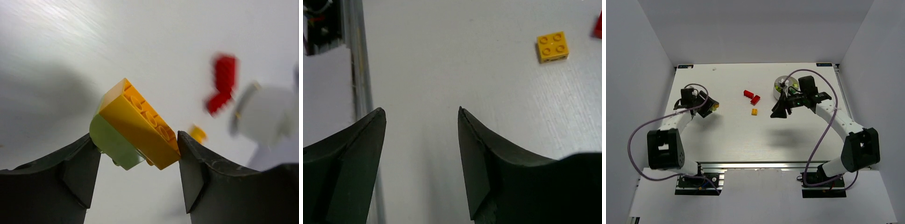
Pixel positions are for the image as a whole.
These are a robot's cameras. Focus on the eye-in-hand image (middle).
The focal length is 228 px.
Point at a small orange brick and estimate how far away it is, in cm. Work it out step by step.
Pixel: (553, 46)
Edges: (549, 33), (555, 59)
Size in the image = √((555 − 549)² + (59 − 33)²) = 27 px
Real size ≈ 3.4 cm
Depth = focal length × real size ÷ size in the image = 228 × 3.4 ÷ 27 = 28.7 cm
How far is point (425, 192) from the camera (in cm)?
32.4
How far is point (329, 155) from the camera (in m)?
0.072
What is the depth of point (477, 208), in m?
0.091
